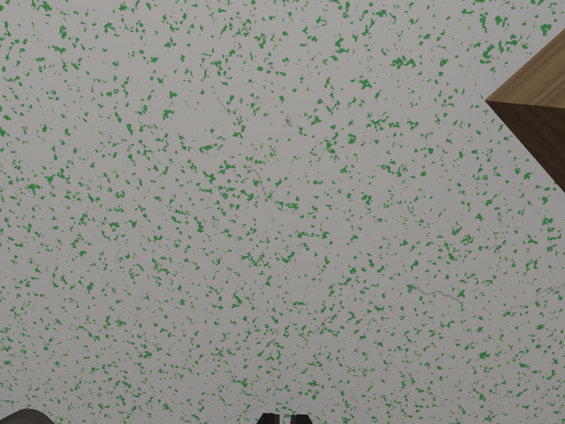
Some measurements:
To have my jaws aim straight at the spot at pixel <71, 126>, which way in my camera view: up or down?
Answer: up
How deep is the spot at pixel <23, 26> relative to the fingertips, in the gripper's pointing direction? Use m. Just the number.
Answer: 0.006
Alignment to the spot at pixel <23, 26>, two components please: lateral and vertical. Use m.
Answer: left by 0.054, up by 0.100
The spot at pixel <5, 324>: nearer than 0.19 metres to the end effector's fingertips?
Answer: Yes
